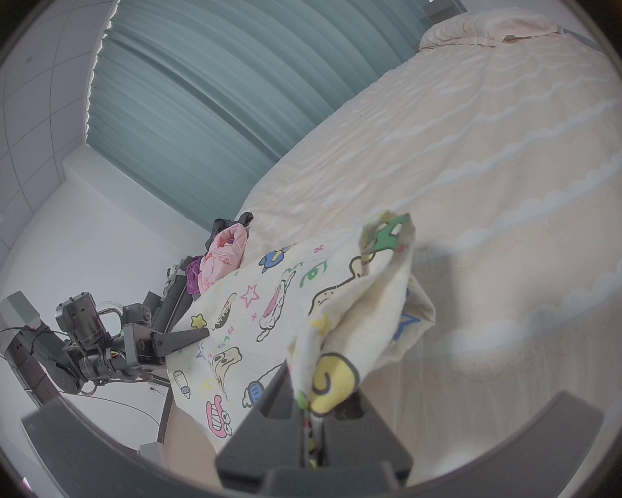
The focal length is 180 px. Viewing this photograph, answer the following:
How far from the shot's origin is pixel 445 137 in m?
0.186

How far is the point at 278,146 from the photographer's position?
4.693 feet

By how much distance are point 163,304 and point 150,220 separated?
1.053 m

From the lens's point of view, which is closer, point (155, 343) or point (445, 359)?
point (445, 359)

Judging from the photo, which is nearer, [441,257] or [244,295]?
[441,257]

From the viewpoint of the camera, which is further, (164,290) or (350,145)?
(164,290)

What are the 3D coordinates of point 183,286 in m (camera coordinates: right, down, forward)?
(-1.520, 0.431, 1.840)

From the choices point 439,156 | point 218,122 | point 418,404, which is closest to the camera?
point 418,404

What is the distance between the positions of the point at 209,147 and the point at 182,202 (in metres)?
0.892

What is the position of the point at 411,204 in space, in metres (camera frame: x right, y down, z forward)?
(0.107, -0.048, 0.176)

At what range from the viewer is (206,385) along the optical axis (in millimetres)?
129

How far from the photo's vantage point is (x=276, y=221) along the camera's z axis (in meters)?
0.448

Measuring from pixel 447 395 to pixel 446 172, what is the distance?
0.203m

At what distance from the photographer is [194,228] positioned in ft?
7.163

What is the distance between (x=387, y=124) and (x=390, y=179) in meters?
0.208

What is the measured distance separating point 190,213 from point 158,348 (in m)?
2.436

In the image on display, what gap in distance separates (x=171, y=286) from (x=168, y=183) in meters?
1.209

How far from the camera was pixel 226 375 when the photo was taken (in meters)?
0.112

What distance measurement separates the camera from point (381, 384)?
0.096 m

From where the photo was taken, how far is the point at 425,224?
15.2 cm

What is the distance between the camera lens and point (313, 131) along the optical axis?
992mm

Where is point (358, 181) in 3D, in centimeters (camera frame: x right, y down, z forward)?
(7.7, -10.9, 27.6)

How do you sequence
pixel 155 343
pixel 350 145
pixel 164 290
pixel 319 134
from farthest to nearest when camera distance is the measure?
pixel 164 290 > pixel 319 134 > pixel 350 145 > pixel 155 343
